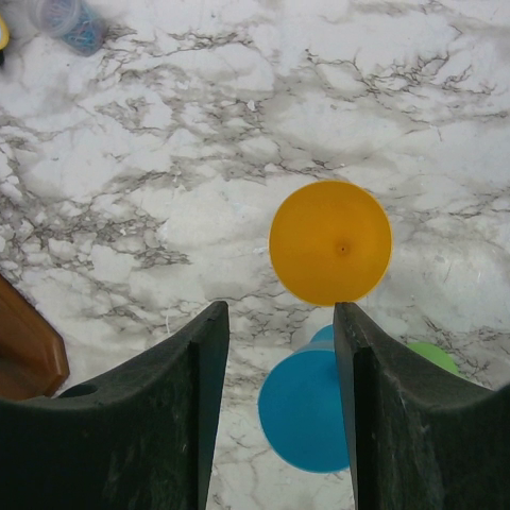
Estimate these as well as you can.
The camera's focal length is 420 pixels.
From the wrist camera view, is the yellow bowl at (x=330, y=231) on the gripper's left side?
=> No.
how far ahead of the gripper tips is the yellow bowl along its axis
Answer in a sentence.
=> The fingertips would draw level with the yellow bowl after a forward move of 10.9 centimeters.
